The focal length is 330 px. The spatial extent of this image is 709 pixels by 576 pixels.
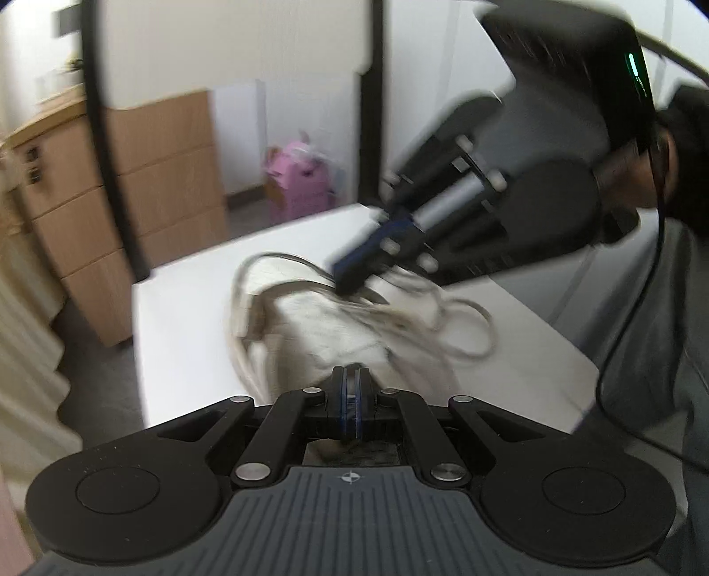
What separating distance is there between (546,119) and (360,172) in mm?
336

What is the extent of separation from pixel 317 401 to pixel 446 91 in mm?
601

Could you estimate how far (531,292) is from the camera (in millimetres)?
553

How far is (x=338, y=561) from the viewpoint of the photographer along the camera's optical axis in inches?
1.50

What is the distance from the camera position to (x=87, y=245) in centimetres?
49.7

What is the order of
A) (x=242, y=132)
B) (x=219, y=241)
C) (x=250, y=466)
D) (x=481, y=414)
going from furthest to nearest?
(x=242, y=132)
(x=219, y=241)
(x=481, y=414)
(x=250, y=466)

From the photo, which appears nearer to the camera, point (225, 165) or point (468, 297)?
point (468, 297)

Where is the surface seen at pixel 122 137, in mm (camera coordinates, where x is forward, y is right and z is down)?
(438, -404, -282)

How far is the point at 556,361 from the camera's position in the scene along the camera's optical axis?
0.877ft

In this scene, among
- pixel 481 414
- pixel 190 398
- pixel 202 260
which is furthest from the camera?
pixel 202 260

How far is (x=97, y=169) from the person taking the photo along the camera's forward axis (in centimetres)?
23.4

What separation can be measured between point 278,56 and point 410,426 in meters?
0.359

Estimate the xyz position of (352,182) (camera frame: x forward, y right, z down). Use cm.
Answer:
(82.4, 0.8, -29.3)

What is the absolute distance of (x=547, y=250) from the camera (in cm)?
11.2

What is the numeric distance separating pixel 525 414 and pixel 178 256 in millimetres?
710

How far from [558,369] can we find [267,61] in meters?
0.420

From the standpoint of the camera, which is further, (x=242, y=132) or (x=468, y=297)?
(x=242, y=132)

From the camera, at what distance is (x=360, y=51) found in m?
0.315

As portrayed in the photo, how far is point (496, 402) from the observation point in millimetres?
241

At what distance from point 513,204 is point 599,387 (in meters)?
0.230

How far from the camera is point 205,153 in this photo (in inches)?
22.86

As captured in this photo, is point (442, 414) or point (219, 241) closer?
point (442, 414)

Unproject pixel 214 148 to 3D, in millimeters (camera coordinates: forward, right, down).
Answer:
(586, -273, -298)
